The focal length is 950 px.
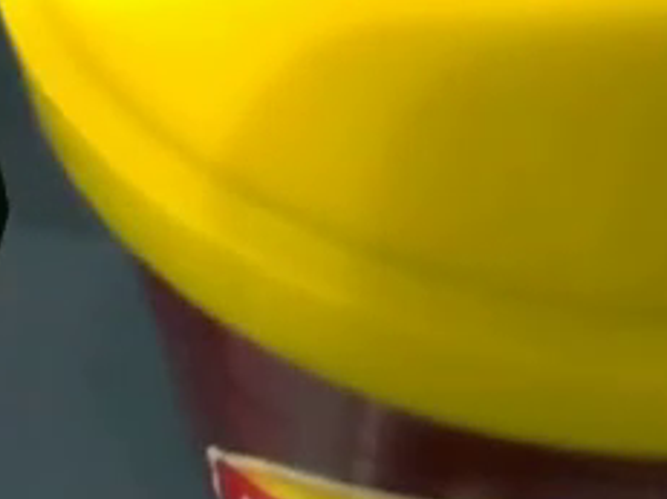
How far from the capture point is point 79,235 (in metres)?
0.291

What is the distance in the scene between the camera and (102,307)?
0.276 meters

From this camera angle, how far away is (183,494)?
24.2 cm

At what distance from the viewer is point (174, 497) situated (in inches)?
9.51
